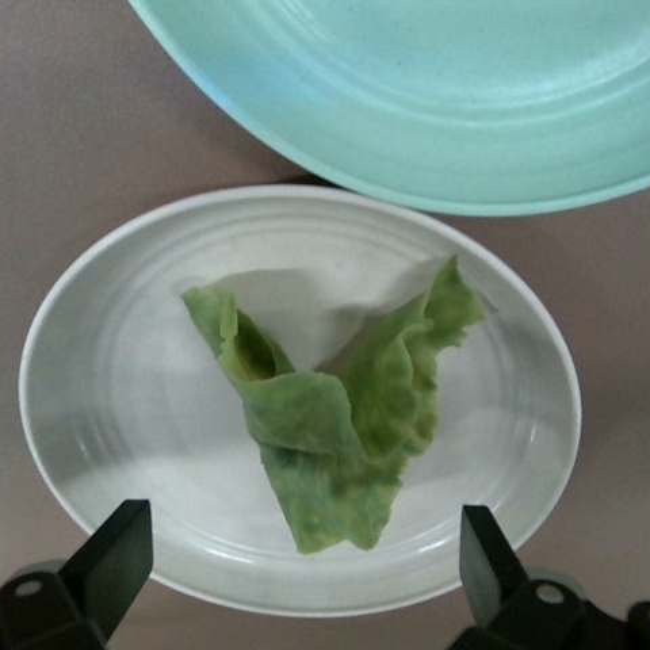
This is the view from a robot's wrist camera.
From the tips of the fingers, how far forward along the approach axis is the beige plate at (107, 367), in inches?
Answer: about 1.2in
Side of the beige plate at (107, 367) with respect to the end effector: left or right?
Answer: left
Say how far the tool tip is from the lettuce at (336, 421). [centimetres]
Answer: about 4.2cm
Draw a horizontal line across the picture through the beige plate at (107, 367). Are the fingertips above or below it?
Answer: below
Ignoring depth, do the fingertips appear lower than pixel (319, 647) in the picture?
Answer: no
